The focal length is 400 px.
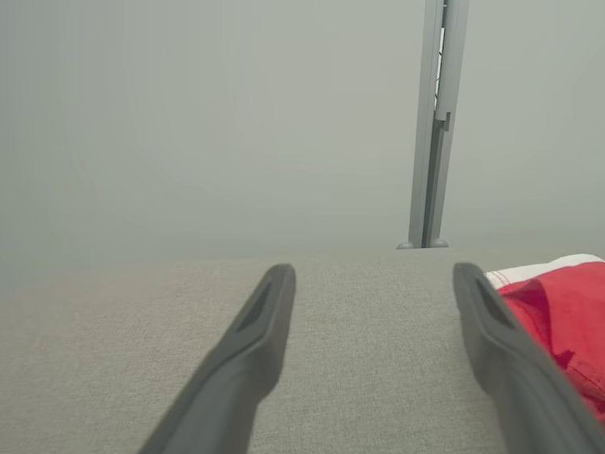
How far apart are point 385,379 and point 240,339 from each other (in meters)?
0.219

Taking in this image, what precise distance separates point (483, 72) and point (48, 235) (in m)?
0.855

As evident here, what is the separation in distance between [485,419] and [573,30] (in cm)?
72.8

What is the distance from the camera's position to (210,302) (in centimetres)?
38.8

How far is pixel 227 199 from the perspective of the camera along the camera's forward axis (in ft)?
2.586

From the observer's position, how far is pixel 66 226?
0.818m

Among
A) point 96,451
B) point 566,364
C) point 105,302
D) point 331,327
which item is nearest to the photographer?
point 566,364

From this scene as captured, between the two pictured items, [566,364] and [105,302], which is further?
[105,302]

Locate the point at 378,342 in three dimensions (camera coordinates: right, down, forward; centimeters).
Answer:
(6.0, 9.2, 30.7)

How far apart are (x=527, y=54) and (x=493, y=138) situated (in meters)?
0.156

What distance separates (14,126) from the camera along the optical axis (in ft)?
2.465

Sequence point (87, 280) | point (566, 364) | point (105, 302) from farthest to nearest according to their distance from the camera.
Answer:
point (87, 280)
point (105, 302)
point (566, 364)

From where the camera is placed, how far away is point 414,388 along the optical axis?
25.9 centimetres

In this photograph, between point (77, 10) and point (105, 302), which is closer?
point (105, 302)

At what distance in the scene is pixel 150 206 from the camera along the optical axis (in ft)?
2.618

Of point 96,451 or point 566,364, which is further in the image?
point 96,451

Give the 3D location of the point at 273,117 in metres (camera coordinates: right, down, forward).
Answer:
(-0.046, -0.190, 0.728)

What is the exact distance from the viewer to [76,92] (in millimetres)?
726

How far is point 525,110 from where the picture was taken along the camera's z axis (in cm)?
69.8

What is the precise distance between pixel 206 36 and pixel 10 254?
0.553m

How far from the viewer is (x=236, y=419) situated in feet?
0.228

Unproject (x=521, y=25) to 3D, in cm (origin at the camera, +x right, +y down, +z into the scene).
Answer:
(38.0, -35.6, 64.5)

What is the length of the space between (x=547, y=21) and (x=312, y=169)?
49.4 centimetres
